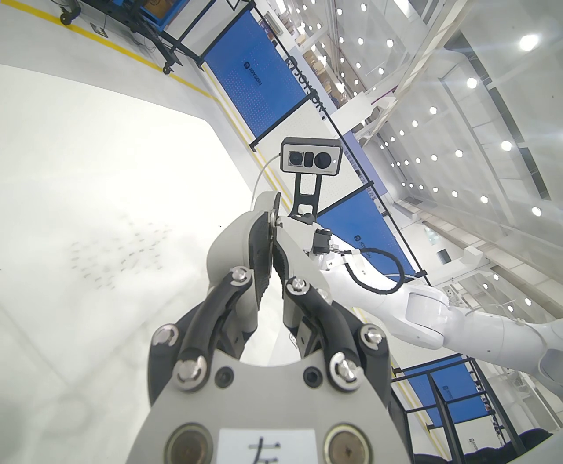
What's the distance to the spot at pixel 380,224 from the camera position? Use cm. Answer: 314.4 centimetres
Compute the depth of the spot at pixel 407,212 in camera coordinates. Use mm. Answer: 5887 millimetres
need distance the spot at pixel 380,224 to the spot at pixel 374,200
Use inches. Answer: 14.7 inches
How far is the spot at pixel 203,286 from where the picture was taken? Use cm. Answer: 36.0 centimetres
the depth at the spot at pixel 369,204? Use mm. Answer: 3088 millimetres
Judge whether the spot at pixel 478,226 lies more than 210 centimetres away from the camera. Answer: yes
